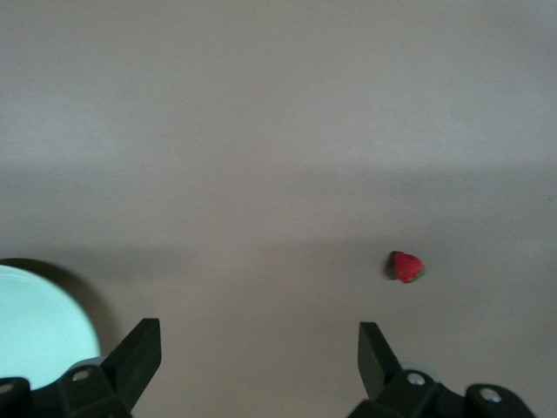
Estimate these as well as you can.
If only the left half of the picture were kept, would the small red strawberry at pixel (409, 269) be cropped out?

Yes

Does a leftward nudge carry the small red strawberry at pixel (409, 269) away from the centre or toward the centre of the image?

Toward the centre

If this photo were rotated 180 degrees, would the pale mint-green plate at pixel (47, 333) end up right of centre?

Yes

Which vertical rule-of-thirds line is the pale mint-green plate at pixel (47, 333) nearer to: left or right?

Left

